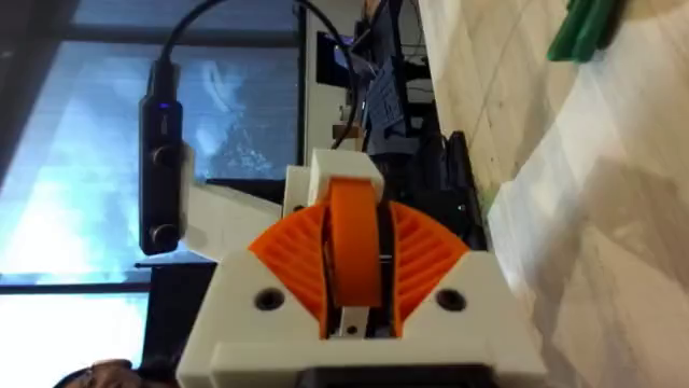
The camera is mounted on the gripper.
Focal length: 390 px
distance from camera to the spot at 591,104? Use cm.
Roughly 24.7 cm.
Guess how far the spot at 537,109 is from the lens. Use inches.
Roughly 12.0 in.
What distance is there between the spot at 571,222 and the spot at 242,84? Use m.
Roughly 1.793 m.
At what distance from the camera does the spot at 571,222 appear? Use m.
Roughly 0.264 m.
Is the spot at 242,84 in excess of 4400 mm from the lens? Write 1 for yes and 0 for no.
0
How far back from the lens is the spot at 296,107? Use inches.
Roughly 71.9 in.
